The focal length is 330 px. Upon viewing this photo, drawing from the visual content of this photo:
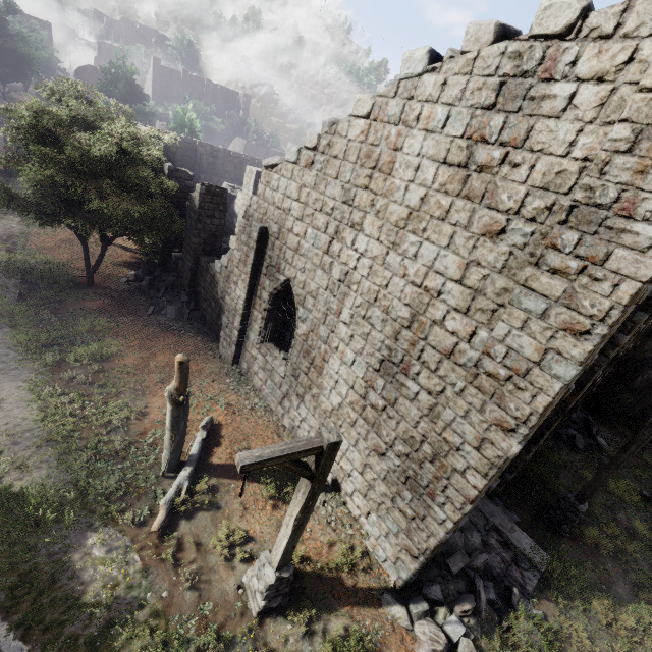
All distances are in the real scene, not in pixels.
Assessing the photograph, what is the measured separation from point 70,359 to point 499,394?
525 inches

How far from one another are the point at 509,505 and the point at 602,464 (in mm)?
8204

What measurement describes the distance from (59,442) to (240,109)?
8812cm

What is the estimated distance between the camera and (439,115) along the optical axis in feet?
20.6

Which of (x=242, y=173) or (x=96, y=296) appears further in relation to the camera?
(x=242, y=173)

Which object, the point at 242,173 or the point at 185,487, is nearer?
the point at 185,487

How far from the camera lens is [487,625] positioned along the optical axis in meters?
7.50

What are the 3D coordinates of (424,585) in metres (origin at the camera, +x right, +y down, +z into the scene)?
(2.34, 6.18, 7.77)

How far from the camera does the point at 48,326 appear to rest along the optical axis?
1267 cm

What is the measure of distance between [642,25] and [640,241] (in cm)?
273

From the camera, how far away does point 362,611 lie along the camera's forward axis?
281 inches

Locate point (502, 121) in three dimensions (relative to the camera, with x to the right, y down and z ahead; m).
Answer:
(2.97, -3.43, 5.47)

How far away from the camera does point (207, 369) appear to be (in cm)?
1304

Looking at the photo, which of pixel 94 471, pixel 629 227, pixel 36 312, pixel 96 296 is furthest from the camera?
pixel 96 296

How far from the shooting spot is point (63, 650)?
5.50 meters

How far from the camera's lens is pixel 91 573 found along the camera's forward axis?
6.43 m

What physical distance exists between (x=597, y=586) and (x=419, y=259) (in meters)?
10.9

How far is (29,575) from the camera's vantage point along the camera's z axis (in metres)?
6.22

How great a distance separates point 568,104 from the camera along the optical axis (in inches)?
188

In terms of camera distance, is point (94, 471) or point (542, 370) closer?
point (542, 370)

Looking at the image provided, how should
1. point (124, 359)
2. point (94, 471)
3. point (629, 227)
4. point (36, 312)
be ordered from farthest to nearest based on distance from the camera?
point (36, 312)
point (124, 359)
point (94, 471)
point (629, 227)

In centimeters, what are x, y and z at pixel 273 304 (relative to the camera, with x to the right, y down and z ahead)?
(-190, -79, 1181)

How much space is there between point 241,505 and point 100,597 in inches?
122
